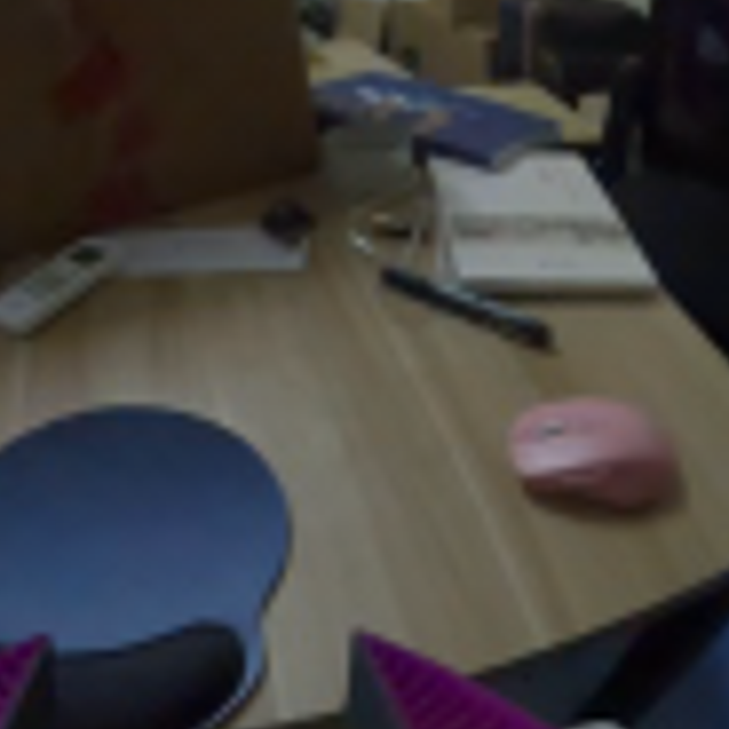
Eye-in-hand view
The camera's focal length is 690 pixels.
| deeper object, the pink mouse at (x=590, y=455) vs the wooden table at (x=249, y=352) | the wooden table |
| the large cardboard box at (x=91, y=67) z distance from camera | 22 inches |
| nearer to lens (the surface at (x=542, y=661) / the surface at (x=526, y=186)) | the surface at (x=542, y=661) |
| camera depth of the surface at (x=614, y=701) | 24 inches |
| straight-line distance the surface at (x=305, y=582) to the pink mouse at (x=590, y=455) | 7 inches |
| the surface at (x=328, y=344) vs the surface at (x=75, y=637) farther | the surface at (x=328, y=344) |
